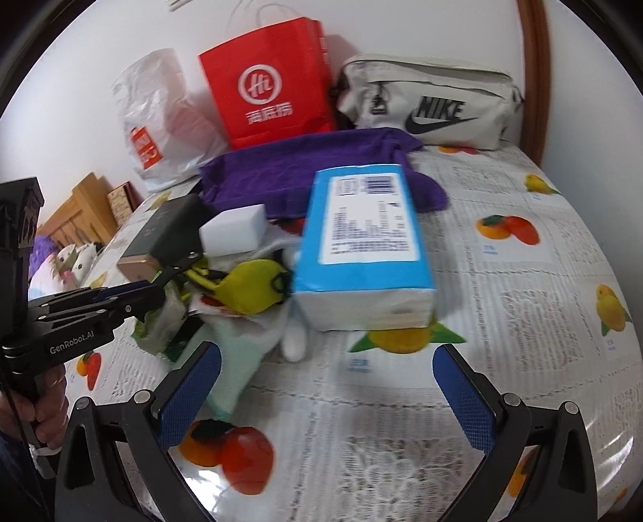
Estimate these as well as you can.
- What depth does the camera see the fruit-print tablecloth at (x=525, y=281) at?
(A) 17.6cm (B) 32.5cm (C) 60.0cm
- (A) 17.6cm
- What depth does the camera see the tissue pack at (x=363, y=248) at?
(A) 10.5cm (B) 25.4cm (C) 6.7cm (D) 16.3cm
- (D) 16.3cm
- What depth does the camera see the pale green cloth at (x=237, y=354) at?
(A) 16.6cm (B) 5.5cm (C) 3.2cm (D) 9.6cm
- (A) 16.6cm
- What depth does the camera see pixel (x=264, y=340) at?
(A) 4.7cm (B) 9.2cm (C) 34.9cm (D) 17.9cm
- (D) 17.9cm
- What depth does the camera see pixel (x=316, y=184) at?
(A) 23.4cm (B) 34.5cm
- (A) 23.4cm
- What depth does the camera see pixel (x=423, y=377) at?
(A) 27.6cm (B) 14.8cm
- (B) 14.8cm
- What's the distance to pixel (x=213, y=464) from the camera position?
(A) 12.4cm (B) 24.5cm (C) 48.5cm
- (A) 12.4cm
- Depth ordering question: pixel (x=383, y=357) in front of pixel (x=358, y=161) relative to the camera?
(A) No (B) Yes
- (B) Yes
